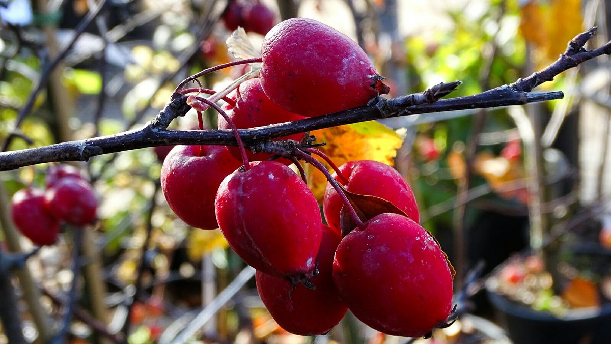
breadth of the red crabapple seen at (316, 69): 2.3 cm.
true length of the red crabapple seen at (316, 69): 3.3 cm.
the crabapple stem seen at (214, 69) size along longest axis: 2.4 cm.
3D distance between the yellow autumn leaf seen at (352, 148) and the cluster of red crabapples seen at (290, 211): 6.5 cm.
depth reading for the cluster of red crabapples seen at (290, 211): 18.2 cm.
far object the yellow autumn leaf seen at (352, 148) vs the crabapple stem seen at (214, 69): The yellow autumn leaf.
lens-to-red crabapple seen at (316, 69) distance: 18.8 cm.
